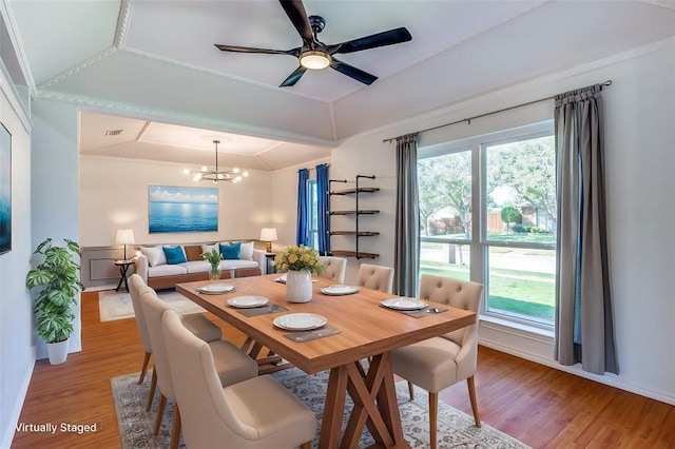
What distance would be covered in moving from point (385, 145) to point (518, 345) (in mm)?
2908

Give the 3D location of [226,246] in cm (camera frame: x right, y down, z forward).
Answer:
(-237, 46, 731)

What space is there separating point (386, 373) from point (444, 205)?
9.19ft

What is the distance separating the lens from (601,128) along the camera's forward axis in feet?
9.19

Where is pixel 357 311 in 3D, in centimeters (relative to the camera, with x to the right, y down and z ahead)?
(12, 53, 208)

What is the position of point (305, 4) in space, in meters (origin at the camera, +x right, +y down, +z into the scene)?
(-0.24, -1.64, 2.55)

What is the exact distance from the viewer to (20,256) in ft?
8.72

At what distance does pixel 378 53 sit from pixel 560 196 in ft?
6.98

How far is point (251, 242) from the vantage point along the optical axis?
786cm

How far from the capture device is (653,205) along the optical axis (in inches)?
101

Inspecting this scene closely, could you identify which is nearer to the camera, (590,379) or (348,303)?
(348,303)

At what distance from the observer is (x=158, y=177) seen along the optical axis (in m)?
7.14

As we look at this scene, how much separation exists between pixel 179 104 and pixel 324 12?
219cm

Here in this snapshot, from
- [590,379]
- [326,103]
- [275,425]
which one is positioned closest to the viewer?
[275,425]

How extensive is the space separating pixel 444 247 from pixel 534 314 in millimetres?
1206

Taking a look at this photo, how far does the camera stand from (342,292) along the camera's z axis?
2.55 meters

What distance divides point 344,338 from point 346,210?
400 centimetres

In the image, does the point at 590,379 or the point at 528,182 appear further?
the point at 528,182

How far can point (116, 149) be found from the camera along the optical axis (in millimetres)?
6266

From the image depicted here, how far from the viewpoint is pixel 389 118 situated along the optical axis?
4.55 m

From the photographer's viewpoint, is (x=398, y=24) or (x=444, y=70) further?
(x=444, y=70)

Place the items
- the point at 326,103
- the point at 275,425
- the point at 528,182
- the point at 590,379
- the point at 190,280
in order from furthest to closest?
the point at 190,280
the point at 326,103
the point at 528,182
the point at 590,379
the point at 275,425

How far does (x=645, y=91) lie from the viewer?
8.55ft
